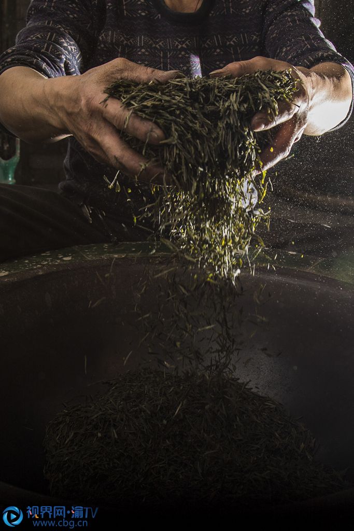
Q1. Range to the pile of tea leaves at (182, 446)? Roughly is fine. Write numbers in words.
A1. one hundred centimetres

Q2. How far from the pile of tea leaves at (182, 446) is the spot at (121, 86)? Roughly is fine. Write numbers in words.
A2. forty-nine centimetres

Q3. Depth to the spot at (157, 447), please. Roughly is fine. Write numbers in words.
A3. one hundred centimetres

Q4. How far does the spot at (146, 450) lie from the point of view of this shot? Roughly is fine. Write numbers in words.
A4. one hundred centimetres

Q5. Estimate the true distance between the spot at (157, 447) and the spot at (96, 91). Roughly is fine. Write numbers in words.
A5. forty-nine centimetres

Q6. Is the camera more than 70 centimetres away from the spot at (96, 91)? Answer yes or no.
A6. yes

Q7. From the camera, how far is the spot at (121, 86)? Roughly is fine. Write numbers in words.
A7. ninety-nine centimetres

